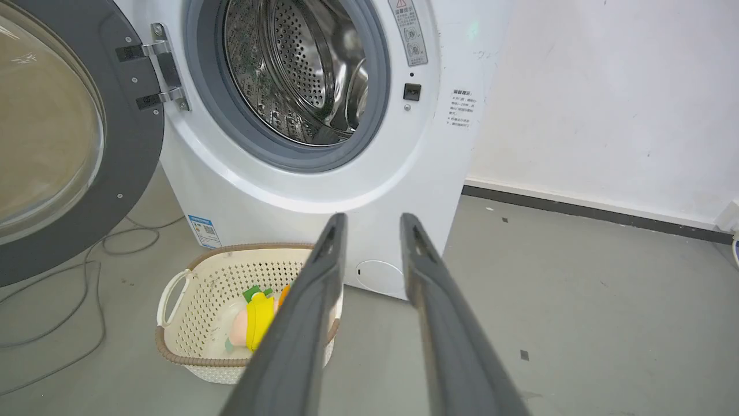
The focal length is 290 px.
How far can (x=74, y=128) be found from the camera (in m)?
0.38

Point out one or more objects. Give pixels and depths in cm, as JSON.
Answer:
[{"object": "white wall", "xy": [606, 104], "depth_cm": 75.1}]

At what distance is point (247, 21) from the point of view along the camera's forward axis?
692 millimetres

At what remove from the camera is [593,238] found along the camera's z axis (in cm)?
88.2

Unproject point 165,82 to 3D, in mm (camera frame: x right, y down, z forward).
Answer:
(-346, -210, 474)

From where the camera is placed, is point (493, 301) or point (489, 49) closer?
point (489, 49)

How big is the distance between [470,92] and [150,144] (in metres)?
0.52

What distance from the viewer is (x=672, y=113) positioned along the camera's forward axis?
717mm

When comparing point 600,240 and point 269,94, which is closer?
point 269,94

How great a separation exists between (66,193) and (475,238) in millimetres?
914

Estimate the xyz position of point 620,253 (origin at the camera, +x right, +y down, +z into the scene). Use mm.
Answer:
(763, 144, 832)

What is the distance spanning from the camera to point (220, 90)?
512mm

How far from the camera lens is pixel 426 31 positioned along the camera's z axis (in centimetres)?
34.3

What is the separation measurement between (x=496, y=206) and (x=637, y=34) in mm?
583

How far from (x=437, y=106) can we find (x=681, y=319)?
2.769 feet

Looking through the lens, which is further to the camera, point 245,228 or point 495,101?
point 495,101

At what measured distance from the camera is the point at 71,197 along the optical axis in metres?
0.40

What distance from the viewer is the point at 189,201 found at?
656 mm
